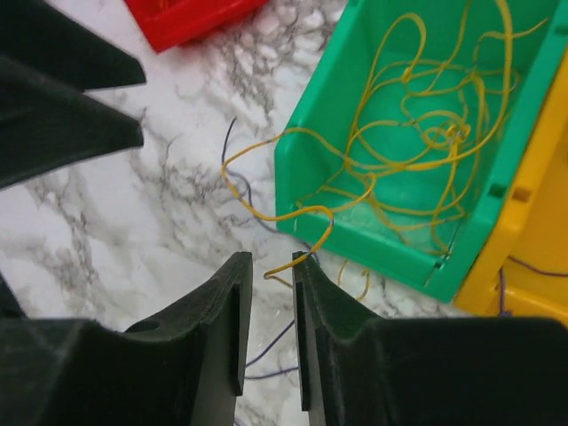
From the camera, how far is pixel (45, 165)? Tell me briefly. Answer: About 13.6 cm from the camera.
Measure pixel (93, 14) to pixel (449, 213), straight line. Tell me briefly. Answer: Close to 44.0 cm.
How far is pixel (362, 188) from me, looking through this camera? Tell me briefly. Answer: Estimated at 26.0 cm.
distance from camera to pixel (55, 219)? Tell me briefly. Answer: Looks like 34.3 cm.
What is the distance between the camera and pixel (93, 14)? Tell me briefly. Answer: It's roughly 40.1 cm from the lens.
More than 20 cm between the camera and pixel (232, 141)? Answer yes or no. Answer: Yes
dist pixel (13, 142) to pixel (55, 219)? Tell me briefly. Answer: roughly 25.3 cm
